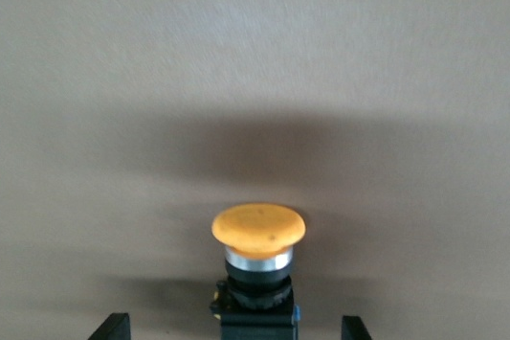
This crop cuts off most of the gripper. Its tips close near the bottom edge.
Operator: Determine the lateral and vertical displacement of the end effector required to align it with the button at (257, 290) in the gripper's own frame. Measure in centimetres.
Robot: right 0.8, up 1.9
Operator: What's the camera depth reading for the button at (257, 290) in centimetres? Just the number.
Robot: 15.6
